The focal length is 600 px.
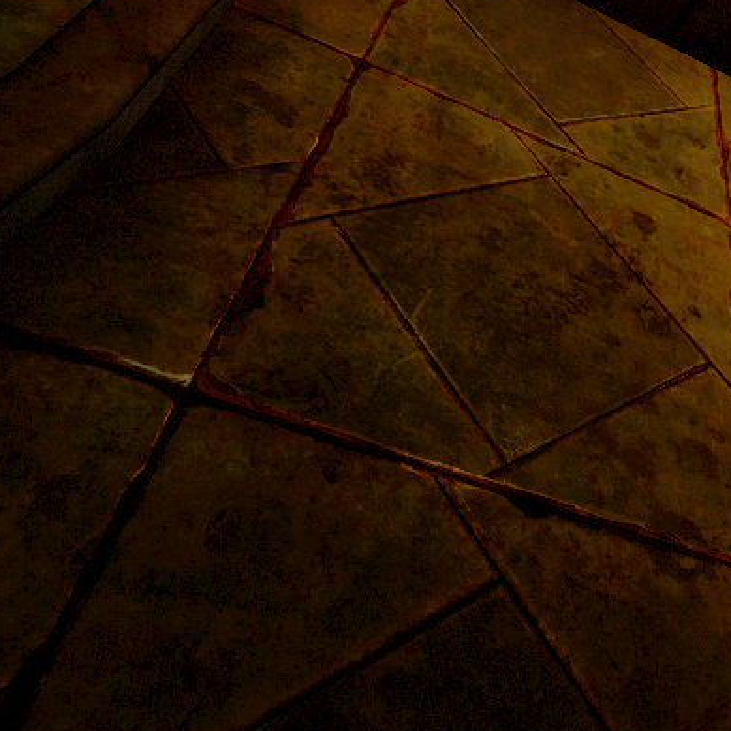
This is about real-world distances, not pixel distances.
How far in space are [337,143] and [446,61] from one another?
0.56m

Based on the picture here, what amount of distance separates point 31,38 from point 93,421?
827 millimetres

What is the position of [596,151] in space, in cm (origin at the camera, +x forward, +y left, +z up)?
(173, -68, 62)

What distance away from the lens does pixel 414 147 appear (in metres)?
1.54

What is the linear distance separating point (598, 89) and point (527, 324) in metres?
1.10

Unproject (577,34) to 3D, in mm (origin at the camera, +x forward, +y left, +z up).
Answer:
(2098, -742, 1129)

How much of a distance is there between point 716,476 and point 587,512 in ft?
1.13

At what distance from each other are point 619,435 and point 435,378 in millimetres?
400

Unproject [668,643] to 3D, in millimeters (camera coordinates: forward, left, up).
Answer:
(927, -518, -477)

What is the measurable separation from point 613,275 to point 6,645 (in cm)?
136

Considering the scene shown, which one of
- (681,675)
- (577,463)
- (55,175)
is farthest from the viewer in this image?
(55,175)

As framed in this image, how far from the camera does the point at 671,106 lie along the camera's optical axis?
1.99 m

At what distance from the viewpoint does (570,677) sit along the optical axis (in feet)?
2.86

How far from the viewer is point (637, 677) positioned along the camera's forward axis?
89 centimetres

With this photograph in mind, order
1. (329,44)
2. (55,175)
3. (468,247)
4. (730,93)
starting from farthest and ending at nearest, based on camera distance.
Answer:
(730,93) > (329,44) > (468,247) > (55,175)

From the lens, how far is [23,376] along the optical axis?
3.28ft

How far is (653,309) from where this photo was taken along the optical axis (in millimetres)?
1399

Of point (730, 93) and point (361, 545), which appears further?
point (730, 93)

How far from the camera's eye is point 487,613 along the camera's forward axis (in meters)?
0.91

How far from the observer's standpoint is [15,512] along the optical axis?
0.88m

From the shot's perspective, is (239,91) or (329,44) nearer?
(239,91)

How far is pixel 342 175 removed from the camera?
55.8 inches
